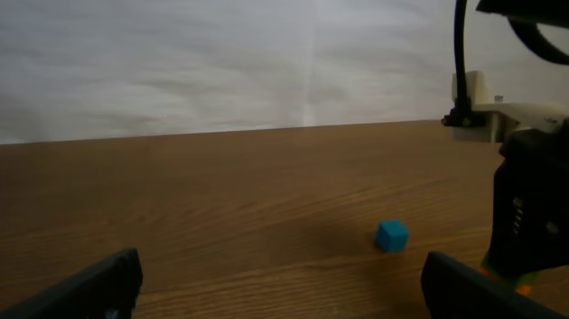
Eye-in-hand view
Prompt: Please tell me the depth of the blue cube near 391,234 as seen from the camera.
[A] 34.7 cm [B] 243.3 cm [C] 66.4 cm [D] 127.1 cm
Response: A

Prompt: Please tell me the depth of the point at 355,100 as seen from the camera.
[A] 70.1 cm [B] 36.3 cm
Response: A

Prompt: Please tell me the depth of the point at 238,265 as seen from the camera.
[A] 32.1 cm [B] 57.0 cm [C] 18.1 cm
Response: A

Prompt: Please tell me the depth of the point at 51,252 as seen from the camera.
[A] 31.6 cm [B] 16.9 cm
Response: A

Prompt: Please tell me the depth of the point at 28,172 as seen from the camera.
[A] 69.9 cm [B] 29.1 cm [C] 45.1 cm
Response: C

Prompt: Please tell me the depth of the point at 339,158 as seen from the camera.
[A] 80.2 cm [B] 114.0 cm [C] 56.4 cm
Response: C

